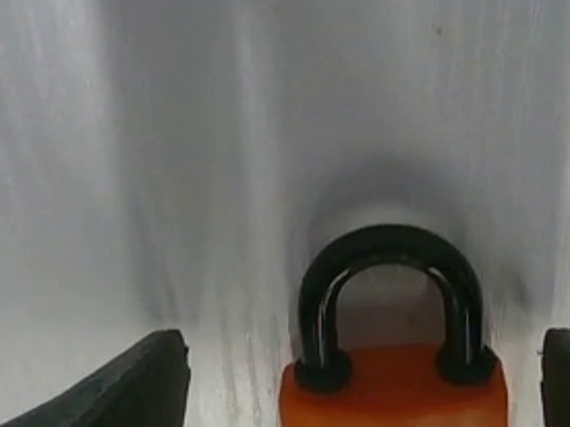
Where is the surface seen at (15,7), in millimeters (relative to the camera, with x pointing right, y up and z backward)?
(-39, 30, -123)

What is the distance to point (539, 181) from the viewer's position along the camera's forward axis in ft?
0.427

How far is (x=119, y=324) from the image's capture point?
156mm

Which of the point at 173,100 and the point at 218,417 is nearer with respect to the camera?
the point at 173,100

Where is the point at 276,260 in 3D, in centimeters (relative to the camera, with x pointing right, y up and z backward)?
(-0.1, -0.8, -14.4)

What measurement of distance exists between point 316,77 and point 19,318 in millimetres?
75

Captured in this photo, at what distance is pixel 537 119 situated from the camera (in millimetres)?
124

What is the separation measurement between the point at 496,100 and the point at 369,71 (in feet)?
0.066

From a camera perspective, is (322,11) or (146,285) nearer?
(322,11)

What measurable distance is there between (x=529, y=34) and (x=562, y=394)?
0.186 ft

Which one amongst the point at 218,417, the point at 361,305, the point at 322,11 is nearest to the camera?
the point at 322,11

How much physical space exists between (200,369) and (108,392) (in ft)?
0.163

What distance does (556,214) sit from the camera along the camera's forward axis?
133mm

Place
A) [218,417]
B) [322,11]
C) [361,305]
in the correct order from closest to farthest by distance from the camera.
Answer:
[322,11] → [361,305] → [218,417]

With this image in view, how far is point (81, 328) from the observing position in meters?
0.157

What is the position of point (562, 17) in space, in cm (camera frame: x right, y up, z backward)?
(4.0, 2.9, -11.5)

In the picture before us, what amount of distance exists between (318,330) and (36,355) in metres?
0.059

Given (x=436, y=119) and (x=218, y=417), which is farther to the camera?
(x=218, y=417)

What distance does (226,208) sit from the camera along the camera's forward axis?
5.47 inches

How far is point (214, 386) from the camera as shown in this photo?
0.163 m

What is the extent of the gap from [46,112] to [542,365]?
0.099 metres

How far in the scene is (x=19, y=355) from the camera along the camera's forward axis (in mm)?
163

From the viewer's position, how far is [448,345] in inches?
5.51
